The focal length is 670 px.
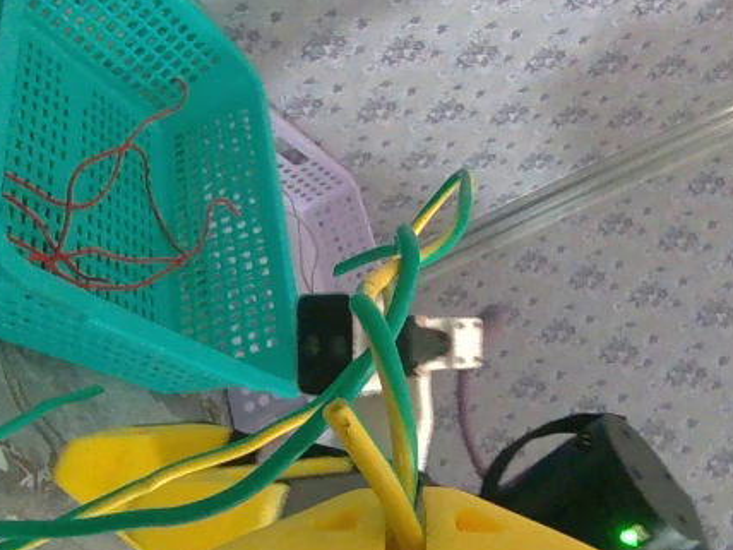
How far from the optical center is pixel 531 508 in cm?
26.1

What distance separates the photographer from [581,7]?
712 mm

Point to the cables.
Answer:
[389,360]

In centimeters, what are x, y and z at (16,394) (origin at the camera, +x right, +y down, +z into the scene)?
(-20.4, 7.0, 39.8)

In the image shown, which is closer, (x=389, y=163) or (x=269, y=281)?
(x=269, y=281)

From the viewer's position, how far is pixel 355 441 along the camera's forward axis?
0.08 m

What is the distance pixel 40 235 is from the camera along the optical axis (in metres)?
0.46

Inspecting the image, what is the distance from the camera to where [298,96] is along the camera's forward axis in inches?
29.28

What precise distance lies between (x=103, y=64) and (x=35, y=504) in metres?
0.38

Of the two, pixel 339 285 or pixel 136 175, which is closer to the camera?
pixel 136 175

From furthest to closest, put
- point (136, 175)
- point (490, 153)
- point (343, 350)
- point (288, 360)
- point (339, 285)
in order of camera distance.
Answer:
point (490, 153), point (339, 285), point (136, 175), point (288, 360), point (343, 350)

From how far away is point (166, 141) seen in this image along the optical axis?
63.6 cm

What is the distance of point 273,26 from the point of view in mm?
659

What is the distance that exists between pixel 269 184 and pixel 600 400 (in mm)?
534

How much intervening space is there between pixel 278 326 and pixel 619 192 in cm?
63.6

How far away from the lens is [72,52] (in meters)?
0.57

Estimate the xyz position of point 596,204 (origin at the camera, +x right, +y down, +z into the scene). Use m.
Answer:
(0.335, -0.102, 0.963)

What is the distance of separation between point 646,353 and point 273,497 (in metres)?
0.78
